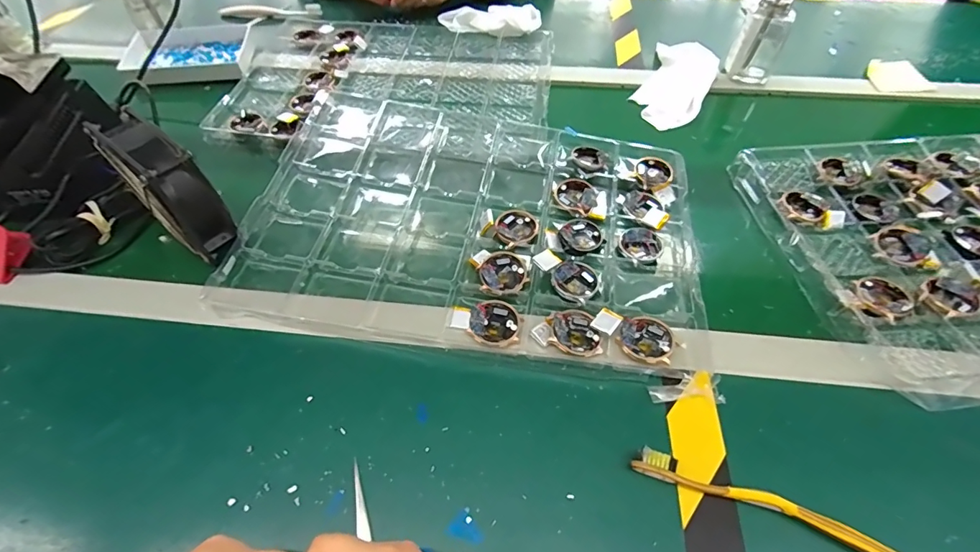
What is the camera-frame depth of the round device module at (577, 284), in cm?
42.2
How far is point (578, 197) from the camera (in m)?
0.487
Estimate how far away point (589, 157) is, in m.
0.524
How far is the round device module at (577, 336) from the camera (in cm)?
38.2
